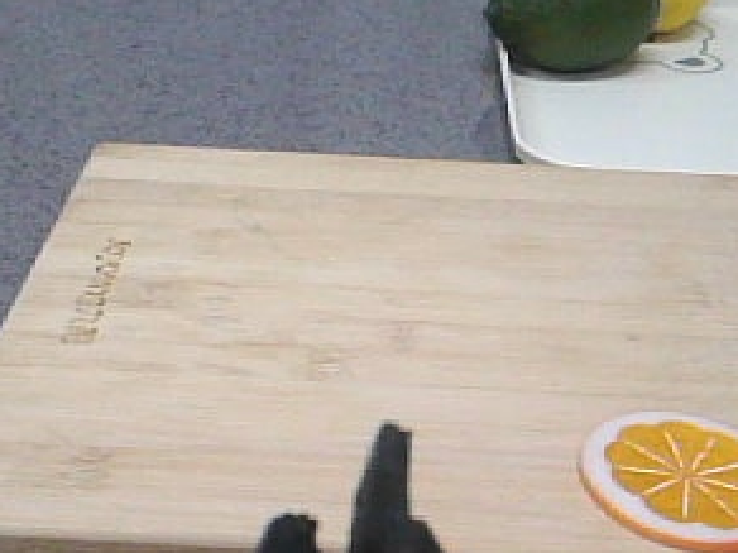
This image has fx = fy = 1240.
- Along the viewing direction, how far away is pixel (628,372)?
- 390 mm.
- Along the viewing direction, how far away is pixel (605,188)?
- 504 mm.
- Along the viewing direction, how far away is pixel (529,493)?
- 337 mm.
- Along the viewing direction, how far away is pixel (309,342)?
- 397 mm.
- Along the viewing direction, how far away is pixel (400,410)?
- 368 mm.
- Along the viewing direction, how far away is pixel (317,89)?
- 632 mm.
